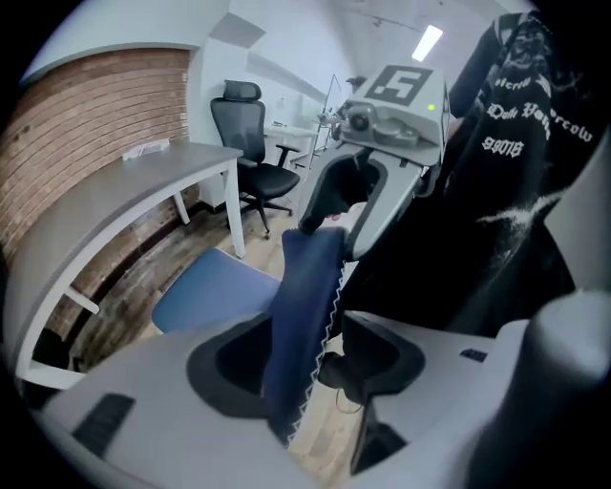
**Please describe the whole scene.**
Gripper jaws hold a strip of dark blue fabric with a zigzag-stitched edge, and a second gripper with a square marker on it is at the fabric's upper end. A person in black clothing with white lettering is on the right. Behind them is a room with a brick wall, a long table, a black office chair and a wood-look floor.

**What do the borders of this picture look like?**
Dark and rounded, like a fisheye view

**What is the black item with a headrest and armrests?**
It is an office chair.

**Quick one: depth of the spot located at (242, 116)?**
0.831 m

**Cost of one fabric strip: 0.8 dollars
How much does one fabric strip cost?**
One fabric strip costs 0.8 dollars.

